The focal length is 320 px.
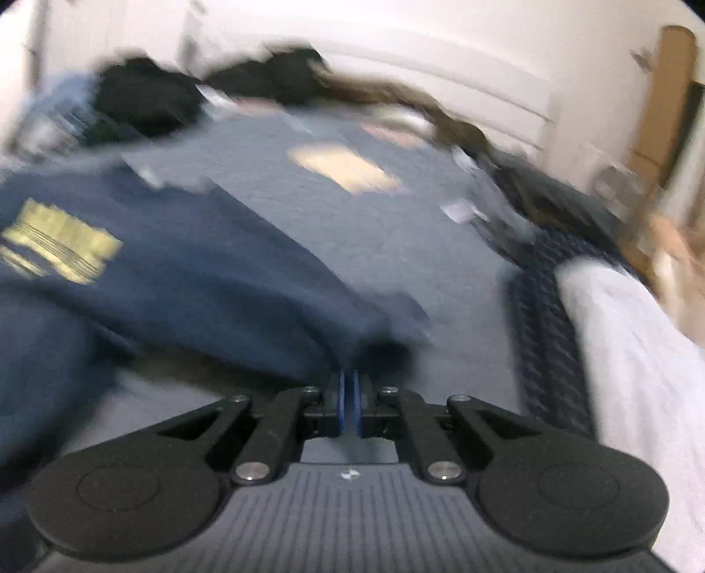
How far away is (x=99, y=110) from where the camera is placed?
20.07 inches

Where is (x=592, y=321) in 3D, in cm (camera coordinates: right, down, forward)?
(19.4, 2.0, 20.6)

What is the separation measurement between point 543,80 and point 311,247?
1.600 m

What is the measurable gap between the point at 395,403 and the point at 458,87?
1635 millimetres

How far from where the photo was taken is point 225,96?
1.093 metres

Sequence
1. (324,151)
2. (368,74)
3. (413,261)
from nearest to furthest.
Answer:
(413,261) → (324,151) → (368,74)

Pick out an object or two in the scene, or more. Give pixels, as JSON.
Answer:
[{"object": "T-shirt", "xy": [210, 286]}]

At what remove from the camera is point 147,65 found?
587mm

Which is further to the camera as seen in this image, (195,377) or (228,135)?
(228,135)

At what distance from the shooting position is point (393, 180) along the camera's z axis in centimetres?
66.9

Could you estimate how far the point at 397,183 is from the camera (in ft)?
2.160

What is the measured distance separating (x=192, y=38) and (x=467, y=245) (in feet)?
7.005

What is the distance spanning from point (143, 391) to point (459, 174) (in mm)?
885

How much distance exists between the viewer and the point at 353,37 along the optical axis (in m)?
1.229

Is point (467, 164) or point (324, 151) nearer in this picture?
point (324, 151)

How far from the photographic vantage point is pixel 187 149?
62.3 cm

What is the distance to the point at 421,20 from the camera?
3.681 ft

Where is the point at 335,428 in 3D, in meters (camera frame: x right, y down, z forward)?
(-0.004, 0.036, 0.086)
